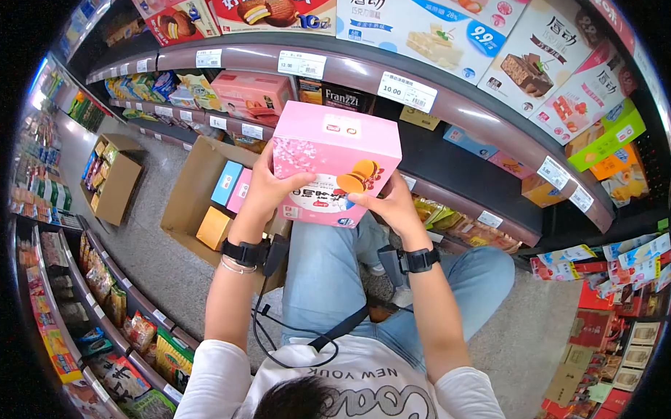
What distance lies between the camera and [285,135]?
0.243 metres

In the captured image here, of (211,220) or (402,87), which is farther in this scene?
(211,220)

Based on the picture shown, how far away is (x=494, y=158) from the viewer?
534 mm

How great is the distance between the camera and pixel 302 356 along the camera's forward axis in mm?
322

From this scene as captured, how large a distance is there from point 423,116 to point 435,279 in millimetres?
443

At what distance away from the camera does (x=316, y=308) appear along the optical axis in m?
0.454

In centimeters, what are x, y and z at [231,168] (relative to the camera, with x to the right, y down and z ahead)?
(-38.5, -15.1, 75.6)

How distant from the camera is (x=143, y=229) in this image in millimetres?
897

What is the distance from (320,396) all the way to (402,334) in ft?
1.071

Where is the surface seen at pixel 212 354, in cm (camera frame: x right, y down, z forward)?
(-18.1, 20.6, 23.7)

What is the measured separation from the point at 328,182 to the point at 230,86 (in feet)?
1.263

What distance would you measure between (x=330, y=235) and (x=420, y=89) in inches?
12.89

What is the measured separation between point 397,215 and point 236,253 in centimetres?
24.9

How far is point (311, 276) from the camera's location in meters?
0.458

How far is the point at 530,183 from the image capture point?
48.0 cm

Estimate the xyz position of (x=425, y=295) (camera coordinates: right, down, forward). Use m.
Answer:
(0.144, 0.140, 0.323)

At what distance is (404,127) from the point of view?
1.910ft

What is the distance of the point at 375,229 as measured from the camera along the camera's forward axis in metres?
0.704

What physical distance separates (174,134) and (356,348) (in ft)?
4.404

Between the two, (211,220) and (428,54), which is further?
(211,220)
